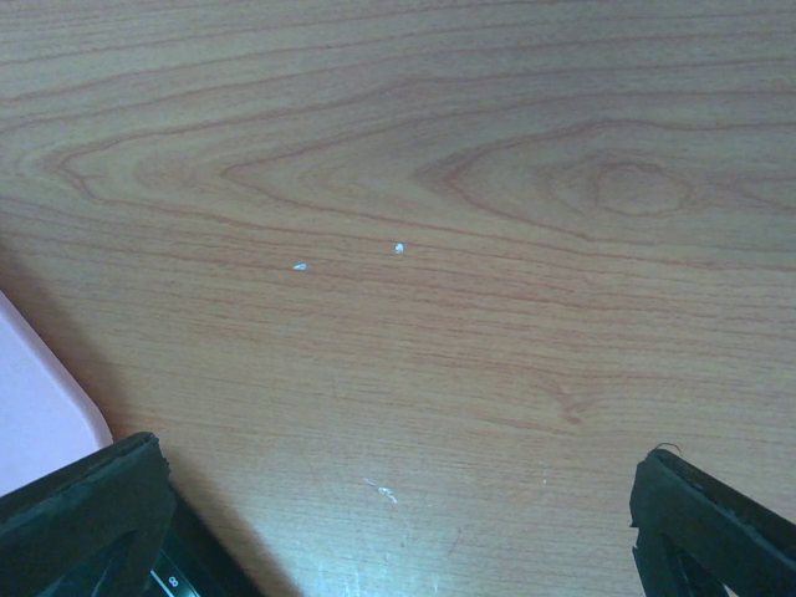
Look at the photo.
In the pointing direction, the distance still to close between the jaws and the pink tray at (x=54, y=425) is 7.2 cm.
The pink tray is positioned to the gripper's left.
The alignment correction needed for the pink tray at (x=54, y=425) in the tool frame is 13.5 cm left and 5.3 cm down.
